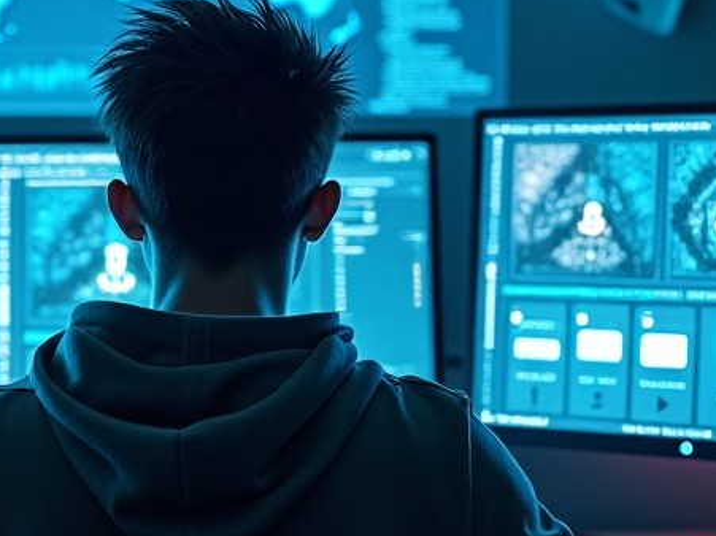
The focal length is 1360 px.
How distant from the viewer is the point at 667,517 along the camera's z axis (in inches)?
86.0

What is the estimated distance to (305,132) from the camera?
1.09 m

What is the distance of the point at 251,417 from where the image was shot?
950 millimetres

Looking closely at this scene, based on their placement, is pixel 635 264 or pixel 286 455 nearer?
pixel 286 455

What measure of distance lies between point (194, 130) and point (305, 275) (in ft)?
2.75

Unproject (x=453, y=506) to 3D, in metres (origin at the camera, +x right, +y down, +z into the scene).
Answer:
(0.07, 0.18, 1.03)

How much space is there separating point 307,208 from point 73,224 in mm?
801

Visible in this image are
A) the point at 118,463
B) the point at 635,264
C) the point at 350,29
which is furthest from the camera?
the point at 350,29

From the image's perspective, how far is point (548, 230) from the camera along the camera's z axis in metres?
1.82

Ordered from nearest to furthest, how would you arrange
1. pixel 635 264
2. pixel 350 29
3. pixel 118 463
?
pixel 118 463 < pixel 635 264 < pixel 350 29

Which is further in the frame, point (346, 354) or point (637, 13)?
point (637, 13)

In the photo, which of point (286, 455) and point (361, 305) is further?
point (361, 305)

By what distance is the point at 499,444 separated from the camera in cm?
110

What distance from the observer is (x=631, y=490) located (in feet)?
7.13

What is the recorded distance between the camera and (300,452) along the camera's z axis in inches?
39.0

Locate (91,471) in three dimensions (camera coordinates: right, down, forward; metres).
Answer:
(-0.19, 0.15, 0.97)

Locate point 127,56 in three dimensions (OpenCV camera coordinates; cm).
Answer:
(-19, -17, 109)

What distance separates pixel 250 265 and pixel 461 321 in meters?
1.09

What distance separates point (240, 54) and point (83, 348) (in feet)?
0.88

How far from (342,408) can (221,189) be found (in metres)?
0.20

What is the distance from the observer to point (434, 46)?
2113mm

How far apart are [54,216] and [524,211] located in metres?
0.63

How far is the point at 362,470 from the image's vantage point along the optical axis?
1.01 metres
